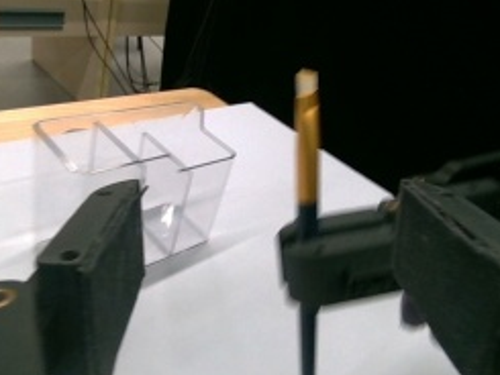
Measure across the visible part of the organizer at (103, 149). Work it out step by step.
Real size: about 13.0 cm
Edge pixels: (35, 183), (225, 183)
Apparent size = 225 - 35 = 190 px
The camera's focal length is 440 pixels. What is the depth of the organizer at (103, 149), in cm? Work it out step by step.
Depth = focal length * real size / apparent size = 440 * 13.0 / 190 = 30.1 cm
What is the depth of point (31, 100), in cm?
167.1
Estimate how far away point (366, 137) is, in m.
1.148
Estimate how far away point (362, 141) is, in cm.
116.0
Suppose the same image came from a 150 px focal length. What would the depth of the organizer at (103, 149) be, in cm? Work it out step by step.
Depth = focal length * real size / apparent size = 150 * 13.0 / 190 = 10.3 cm
